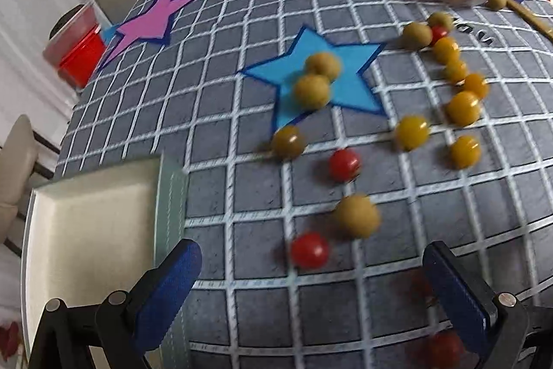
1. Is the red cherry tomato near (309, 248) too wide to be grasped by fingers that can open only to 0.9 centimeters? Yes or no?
yes
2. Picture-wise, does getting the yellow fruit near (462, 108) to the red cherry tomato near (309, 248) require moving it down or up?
down
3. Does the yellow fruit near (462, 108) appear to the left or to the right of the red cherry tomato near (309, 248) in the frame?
right
